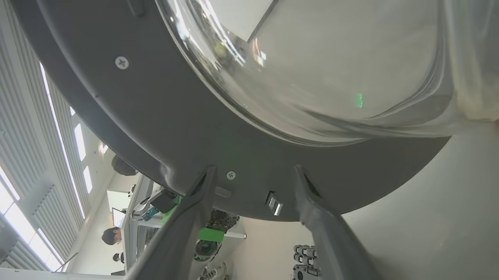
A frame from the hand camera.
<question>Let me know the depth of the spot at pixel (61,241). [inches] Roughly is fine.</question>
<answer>~104 inches</answer>
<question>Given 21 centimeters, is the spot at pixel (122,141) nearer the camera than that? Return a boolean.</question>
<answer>True</answer>
